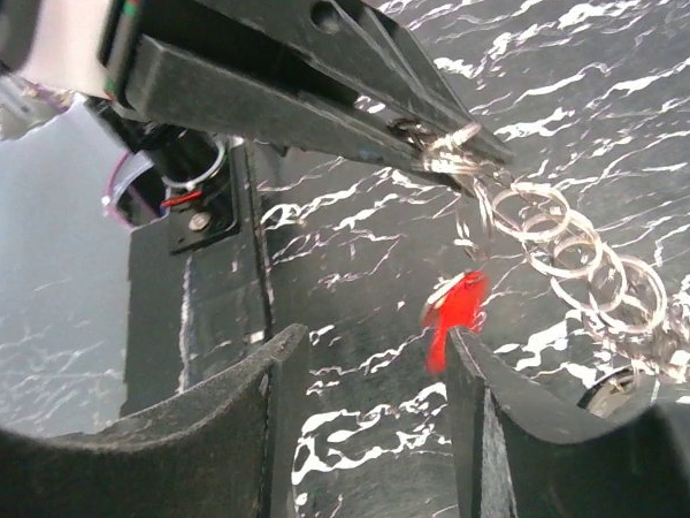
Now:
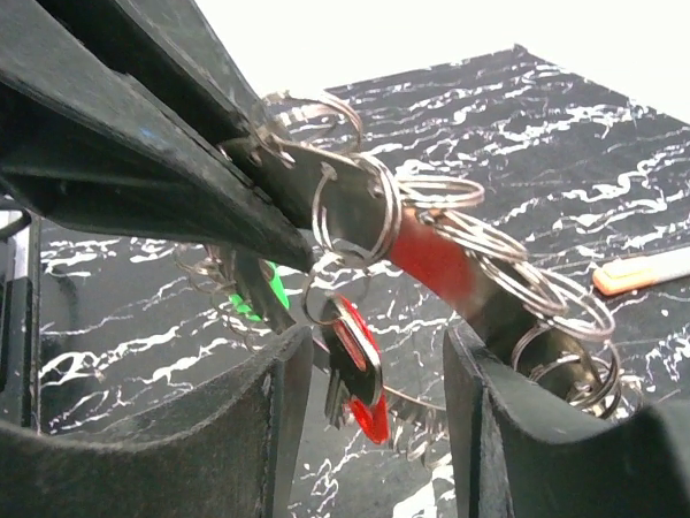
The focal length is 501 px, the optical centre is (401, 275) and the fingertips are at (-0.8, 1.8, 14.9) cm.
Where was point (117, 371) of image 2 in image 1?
[315, 219]
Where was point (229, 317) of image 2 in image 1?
[396, 177]
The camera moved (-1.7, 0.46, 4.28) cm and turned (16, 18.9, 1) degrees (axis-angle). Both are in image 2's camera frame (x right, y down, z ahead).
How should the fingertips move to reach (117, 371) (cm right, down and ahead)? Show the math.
In image 1: (315, 219)
Lens distortion: small
Corrected for the turn = (315, 219) rotated by (-16, -18.9, -1) degrees = (125, 366)
Parallax in x = 125 - 117 = 8 px, too small to triangulate
Depth ≈ 33.6 cm
Right of the camera ≈ -19.2 cm
Down from the camera ≈ 6.5 cm
From the fingertips = (right, down, depth) - fingertips = (-19.2, 6.5, 33.6) - (-0.8, 1.8, 14.9) = (-18.4, 4.7, 18.7) cm
Between the fingers? no
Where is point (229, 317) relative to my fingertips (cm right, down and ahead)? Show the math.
In image 1: (396, 177)
Lens distortion: small
Corrected for the turn = (396, 177) rotated by (-16, -18.9, -1) degrees = (224, 320)
Parallax in x = 224 - 229 = -5 px, too small to triangulate
Depth ≈ 36.7 cm
Right of the camera = (x - centre x) * depth / focal length = (229 - 401) * 36.7 / 501 = -12.6 cm
Down from the camera = (y - centre y) * depth / focal length = (317 - 275) * 36.7 / 501 = 3.1 cm
From the fingertips = (right, down, depth) - fingertips = (-12.6, 3.1, 36.7) - (-0.8, 1.8, 14.9) = (-11.8, 1.3, 21.8) cm
Between the fingers? no
